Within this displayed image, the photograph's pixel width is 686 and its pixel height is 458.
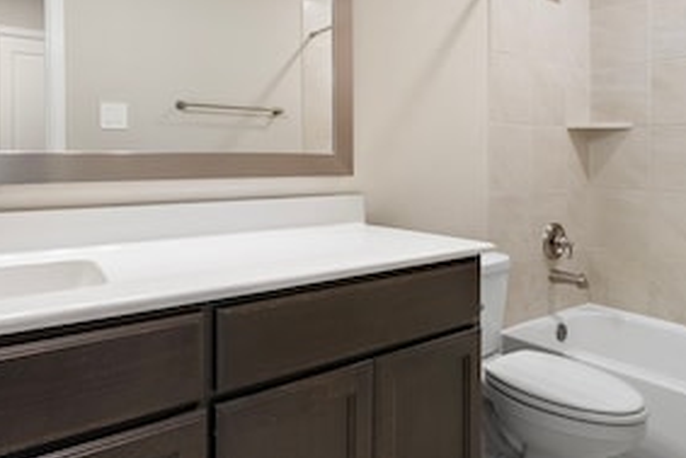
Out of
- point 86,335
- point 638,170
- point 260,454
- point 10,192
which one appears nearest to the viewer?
point 86,335

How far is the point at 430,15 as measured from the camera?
1.93 meters

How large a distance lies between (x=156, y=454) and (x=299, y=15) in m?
1.23

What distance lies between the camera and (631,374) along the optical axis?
1.95 metres

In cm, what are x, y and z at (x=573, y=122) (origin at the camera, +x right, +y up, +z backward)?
(106, 52, -253)

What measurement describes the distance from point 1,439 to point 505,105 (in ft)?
6.59

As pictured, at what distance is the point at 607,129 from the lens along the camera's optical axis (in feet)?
8.36

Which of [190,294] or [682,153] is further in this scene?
[682,153]

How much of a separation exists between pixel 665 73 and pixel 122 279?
236 cm

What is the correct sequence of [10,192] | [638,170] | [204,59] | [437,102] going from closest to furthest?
[10,192] < [204,59] < [437,102] < [638,170]

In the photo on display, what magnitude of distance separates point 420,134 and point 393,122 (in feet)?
0.44

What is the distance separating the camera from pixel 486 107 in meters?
2.16

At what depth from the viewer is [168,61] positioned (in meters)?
1.41

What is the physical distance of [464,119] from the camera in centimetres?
209

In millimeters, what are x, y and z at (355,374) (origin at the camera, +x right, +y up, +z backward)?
(22, -277, -1150)

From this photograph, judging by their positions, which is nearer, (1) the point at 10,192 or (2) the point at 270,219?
(1) the point at 10,192

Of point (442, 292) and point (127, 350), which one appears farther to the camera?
point (442, 292)

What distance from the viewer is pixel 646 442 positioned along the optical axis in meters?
1.94

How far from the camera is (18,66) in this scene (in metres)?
1.20

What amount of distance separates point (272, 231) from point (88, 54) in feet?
2.19

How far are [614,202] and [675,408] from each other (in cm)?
104

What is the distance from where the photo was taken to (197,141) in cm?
148

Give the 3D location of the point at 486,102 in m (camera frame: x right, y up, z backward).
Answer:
(0.57, 0.52, -2.16)
